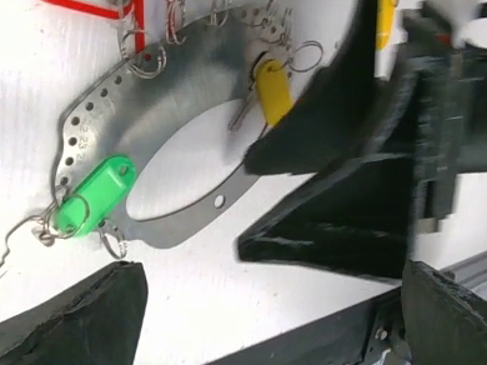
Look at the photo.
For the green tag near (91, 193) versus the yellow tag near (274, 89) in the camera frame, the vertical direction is down.
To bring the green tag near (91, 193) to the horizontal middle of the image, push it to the right.
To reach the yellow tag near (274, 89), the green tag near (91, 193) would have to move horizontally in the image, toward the right.
